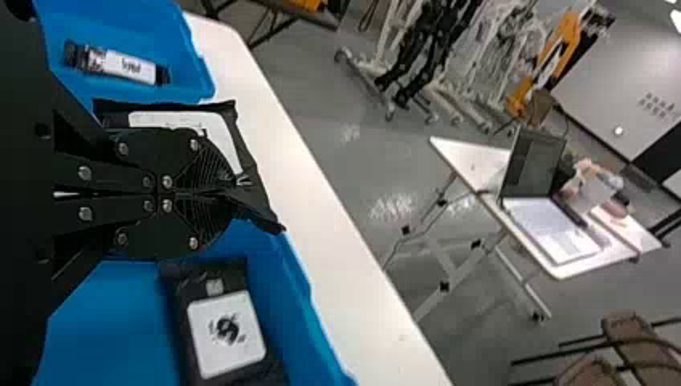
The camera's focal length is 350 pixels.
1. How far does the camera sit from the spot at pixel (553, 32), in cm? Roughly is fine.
It's about 527 centimetres away.
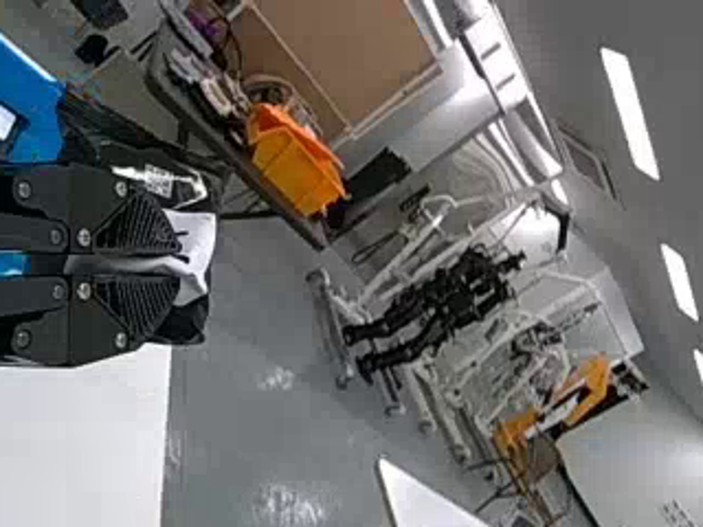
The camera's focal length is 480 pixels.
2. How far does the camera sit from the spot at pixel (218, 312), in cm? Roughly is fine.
It's about 234 centimetres away.
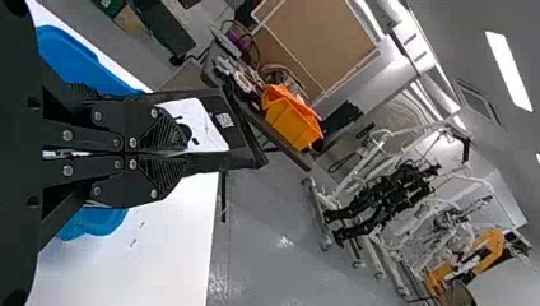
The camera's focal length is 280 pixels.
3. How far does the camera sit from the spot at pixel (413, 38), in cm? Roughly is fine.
It's about 417 centimetres away.
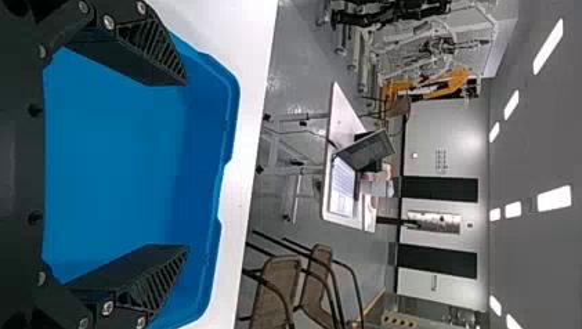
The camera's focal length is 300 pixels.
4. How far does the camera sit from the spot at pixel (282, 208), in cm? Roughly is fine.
It's about 244 centimetres away.
